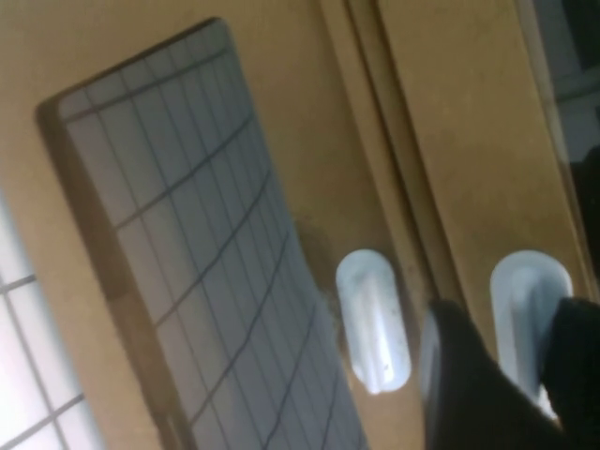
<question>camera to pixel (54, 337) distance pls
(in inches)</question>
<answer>8.7in.</answer>
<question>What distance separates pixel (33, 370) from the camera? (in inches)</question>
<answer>8.3in.</answer>
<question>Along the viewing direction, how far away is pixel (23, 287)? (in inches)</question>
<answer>8.4in.</answer>
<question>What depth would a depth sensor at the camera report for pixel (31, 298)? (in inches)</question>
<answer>8.5in.</answer>
